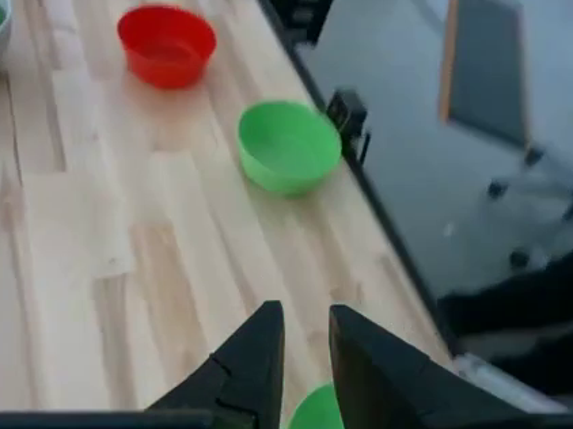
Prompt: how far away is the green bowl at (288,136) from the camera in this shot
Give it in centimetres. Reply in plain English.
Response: By my estimate, the green bowl at (288,136) is 48.5 cm from the camera.

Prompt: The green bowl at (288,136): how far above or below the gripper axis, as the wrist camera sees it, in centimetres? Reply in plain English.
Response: According to the wrist camera, the green bowl at (288,136) sits relative to the claw's center line at 0.2 cm up.

